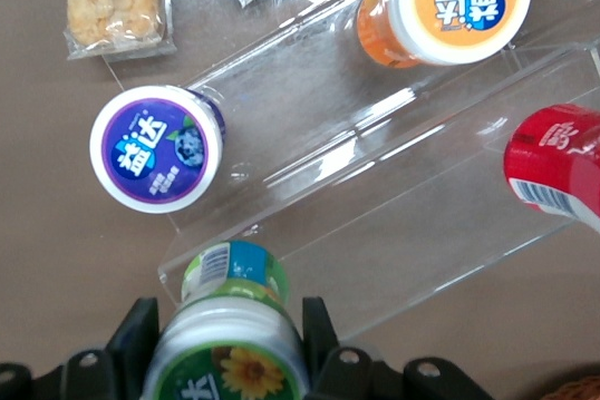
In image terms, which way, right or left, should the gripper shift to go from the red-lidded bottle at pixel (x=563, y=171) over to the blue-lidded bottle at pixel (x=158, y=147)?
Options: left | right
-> left
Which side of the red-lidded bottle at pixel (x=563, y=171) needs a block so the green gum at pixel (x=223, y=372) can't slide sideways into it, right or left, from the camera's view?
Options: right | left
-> left
